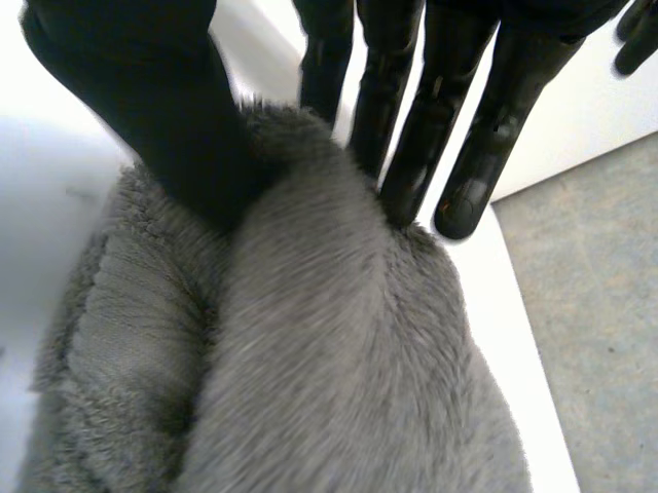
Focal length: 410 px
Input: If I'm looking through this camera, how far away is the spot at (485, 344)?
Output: 47.4 cm.
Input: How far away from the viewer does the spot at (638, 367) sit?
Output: 56.3 cm.
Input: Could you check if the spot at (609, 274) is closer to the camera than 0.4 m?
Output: No.
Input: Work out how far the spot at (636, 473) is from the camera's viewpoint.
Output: 51.2 cm.
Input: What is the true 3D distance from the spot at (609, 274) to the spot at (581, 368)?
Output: 16.0 cm.
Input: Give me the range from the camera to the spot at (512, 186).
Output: 82.5 cm.
